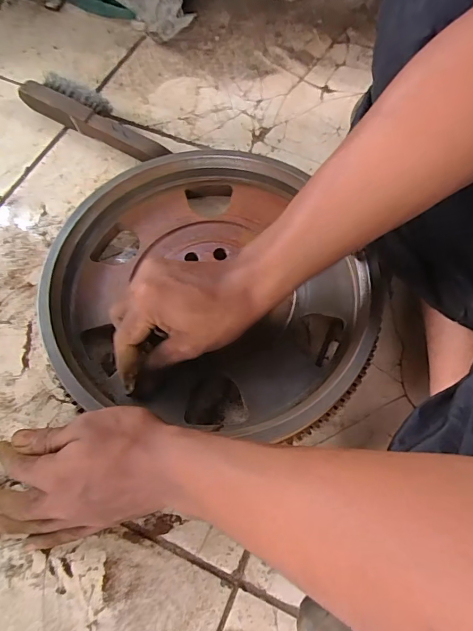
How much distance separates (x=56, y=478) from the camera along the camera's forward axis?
0.281m

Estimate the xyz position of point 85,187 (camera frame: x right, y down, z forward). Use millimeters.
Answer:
(-180, -152, 486)

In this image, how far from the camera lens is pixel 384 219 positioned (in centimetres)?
29.4

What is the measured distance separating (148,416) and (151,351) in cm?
6.2

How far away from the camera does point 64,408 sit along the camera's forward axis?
376 mm

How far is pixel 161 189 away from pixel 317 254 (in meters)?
0.226

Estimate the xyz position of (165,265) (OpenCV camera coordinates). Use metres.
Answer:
(-0.056, -0.039, 0.320)

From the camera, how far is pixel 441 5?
1.012 ft

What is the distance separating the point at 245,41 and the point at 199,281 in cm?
47.7

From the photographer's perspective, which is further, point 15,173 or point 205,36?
point 205,36

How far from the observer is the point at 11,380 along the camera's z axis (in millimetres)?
387

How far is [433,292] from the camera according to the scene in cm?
34.0

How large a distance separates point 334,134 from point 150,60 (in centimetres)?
28.5

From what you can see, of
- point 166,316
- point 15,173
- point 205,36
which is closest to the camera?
point 166,316

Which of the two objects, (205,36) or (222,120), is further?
(205,36)

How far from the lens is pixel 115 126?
0.477 m

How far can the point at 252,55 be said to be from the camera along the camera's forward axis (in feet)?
1.940

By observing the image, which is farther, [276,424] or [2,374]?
[2,374]

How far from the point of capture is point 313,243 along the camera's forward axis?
30.1 centimetres

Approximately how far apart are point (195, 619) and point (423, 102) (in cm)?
39.6

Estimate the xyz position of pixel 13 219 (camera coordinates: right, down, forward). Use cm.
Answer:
(-25.2, -10.8, 46.2)

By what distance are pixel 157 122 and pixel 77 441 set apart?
0.426 meters

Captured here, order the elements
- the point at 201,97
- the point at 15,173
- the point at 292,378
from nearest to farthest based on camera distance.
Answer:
the point at 292,378
the point at 15,173
the point at 201,97
